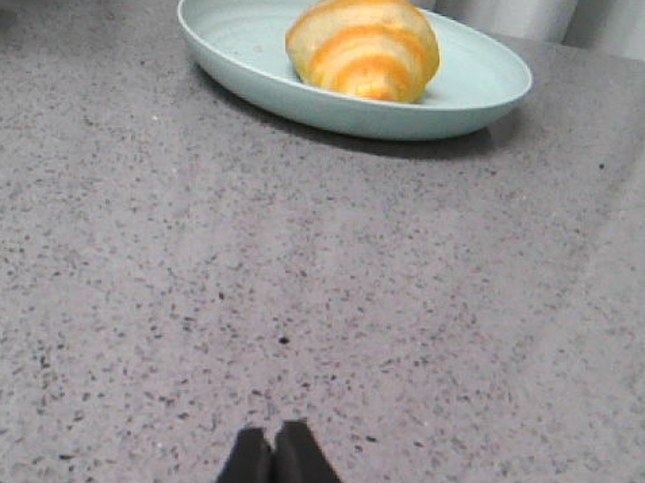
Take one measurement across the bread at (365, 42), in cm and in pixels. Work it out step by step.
Physical size: about 8.1 cm
Opposite edges: (291, 28), (438, 57)
Size in pixels = sqrt((438 - 291)^2 + (57 - 28)^2) = 150 px
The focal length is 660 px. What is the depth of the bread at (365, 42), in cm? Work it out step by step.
Depth = focal length * physical size / size in pixels = 660 * 8.1 / 150 = 35.6 cm
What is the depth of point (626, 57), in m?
0.587
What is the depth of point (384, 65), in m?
0.325
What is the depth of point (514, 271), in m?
0.261
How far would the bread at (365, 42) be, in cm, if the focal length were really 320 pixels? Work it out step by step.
Depth = focal length * physical size / size in pixels = 320 * 8.1 / 150 = 17.3 cm
